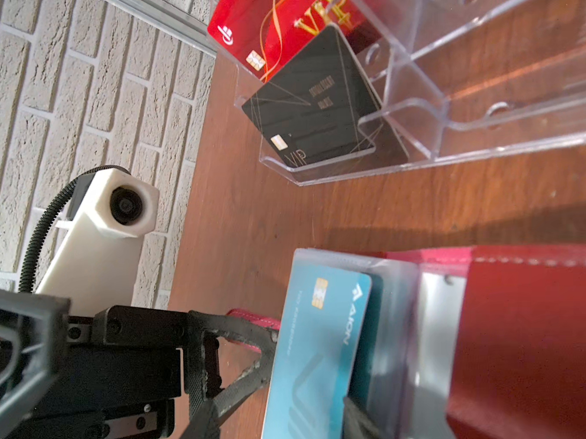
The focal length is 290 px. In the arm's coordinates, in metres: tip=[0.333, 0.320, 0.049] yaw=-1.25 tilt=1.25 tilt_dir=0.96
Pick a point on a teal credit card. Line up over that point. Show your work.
Teal credit card: at (312, 369)
Where the gripper would land: (321, 412)
Error right in the image ≈ -0.005 m
Error up in the image ≈ 0.013 m
Image right, in the arm's axes = (cos(yaw), sin(yaw)) = (cos(-1.25), sin(-1.25)) = (0.315, -0.949)
Image up, in the arm's axes = (-sin(yaw), cos(yaw)) = (0.949, 0.315)
Move = error right · image right + error up · image up = -0.005 · (0.315, -0.949) + 0.013 · (0.949, 0.315) = (0.011, 0.009) m
New position = tip + move = (0.333, 0.320) + (0.011, 0.009) = (0.344, 0.329) m
Length of the move = √(0.011² + 0.009²) = 0.014 m
Lined up to begin with (within 0.02 m)? 0.014 < 0.02, so yes
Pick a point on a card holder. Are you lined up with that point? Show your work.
Card holder: at (577, 355)
Where the gripper would land: (321, 412)
Error right in the image ≈ 0.068 m
Error up in the image ≈ 0.013 m
Image right, in the arm's axes = (cos(yaw), sin(yaw)) = (cos(-1.25), sin(-1.25)) = (0.315, -0.949)
Image up, in the arm's axes = (-sin(yaw), cos(yaw)) = (0.949, 0.315)
Move = error right · image right + error up · image up = 0.068 · (0.315, -0.949) + 0.013 · (0.949, 0.315) = (0.034, -0.060) m
New position = tip + move = (0.333, 0.320) + (0.034, -0.060) = (0.367, 0.260) m
Length of the move = √(0.034² + (-0.060)²) = 0.069 m
Lined up (within 0.02 m)? 0.069 ≥ 0.02, so no
